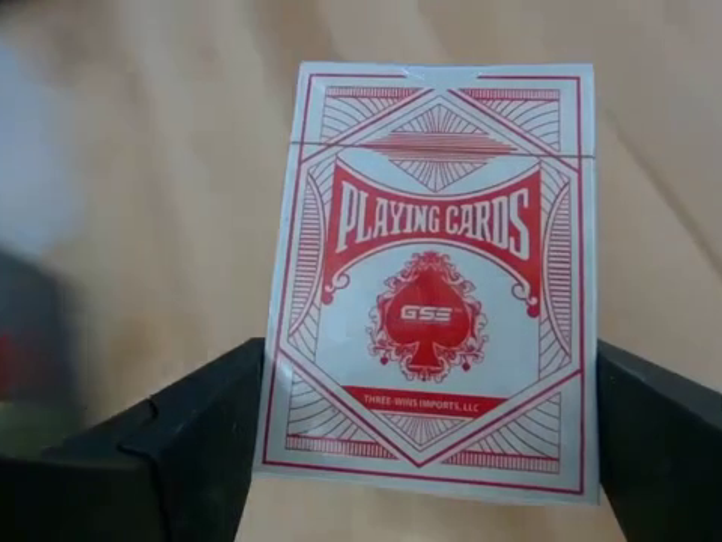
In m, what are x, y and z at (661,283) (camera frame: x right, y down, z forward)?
(0.106, 0.005, 0.167)

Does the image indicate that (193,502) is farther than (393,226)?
No

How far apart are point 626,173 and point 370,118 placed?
0.12m

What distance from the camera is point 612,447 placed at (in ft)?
0.28

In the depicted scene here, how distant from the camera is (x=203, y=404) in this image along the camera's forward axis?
0.07 m

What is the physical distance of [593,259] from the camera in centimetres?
9.5

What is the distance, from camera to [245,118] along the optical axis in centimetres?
24.5

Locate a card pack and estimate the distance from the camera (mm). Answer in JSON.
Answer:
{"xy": [438, 279], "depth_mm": 98}

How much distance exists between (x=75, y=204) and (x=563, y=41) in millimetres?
253

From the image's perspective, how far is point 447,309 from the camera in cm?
9.7

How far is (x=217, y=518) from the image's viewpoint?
3.04 inches

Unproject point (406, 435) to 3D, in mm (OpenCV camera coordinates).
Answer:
(9, 32, 93)

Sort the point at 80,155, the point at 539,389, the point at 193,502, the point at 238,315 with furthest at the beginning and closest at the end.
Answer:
1. the point at 80,155
2. the point at 238,315
3. the point at 539,389
4. the point at 193,502

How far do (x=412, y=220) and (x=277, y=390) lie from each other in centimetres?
4.4

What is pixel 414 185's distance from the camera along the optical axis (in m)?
0.10

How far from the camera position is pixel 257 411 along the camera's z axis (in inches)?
3.71

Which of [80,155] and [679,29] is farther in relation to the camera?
[80,155]

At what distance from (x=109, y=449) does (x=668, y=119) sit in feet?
0.69
